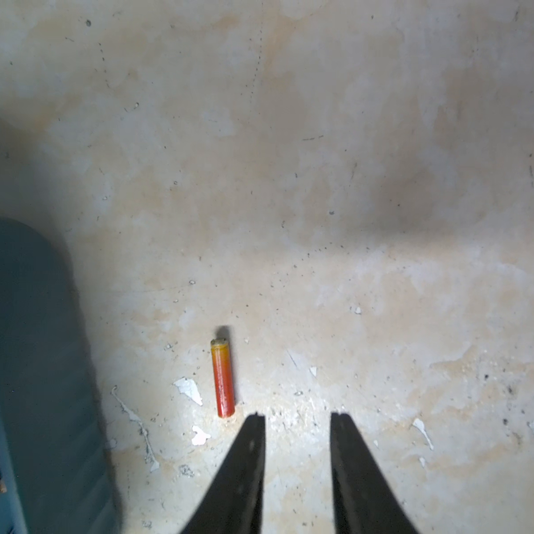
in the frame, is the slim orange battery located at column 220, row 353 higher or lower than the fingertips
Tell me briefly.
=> The slim orange battery located at column 220, row 353 is higher in the frame.
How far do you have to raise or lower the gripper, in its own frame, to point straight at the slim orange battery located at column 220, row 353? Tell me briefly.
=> The gripper should go 3.3 centimeters down.
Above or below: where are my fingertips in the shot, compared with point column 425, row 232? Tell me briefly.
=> In the shot, the fingertips are below point column 425, row 232.
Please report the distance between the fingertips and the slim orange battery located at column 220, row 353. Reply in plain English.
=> Straight-line range from the fingertips to the slim orange battery located at column 220, row 353: 8.6 centimeters.
